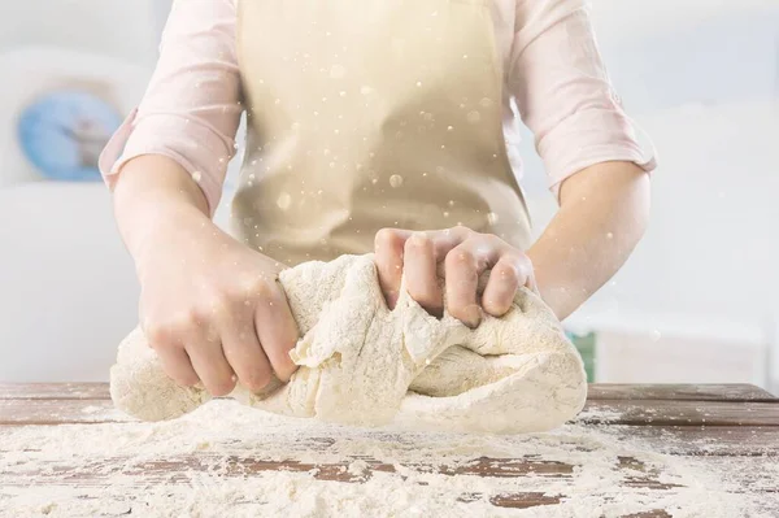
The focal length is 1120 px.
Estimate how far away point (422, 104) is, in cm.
96.3
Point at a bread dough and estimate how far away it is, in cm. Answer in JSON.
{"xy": [391, 364], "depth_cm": 67.2}
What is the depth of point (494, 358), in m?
0.675
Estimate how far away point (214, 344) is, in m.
0.708
